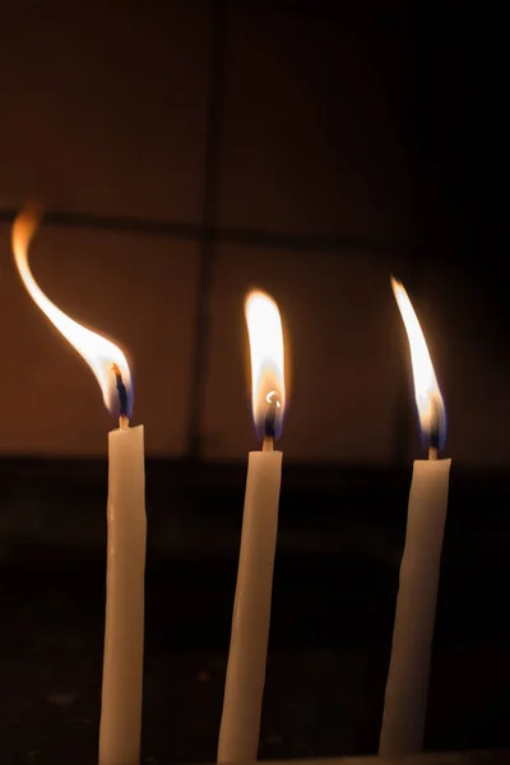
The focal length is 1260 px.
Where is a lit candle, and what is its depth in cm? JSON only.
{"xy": [417, 559], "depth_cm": 36.0}
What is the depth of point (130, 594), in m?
0.346
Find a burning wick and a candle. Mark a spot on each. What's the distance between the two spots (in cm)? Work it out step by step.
Burning wick: pixel (121, 398), depth ≈ 35.1 cm
Candle: pixel (116, 520), depth ≈ 34.5 cm
Offset across the image ≈ 3.3 cm
Depth offset = 35.1 - 34.5 = 0.6 cm
Distance = sqrt(offset across the image^2 + depth offset^2) = sqrt(3.3^2 + 0.6^2) = 3.4 cm
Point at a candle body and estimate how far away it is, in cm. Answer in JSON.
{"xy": [251, 610], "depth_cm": 35.0}
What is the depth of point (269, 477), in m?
0.348
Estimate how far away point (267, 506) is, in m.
0.349
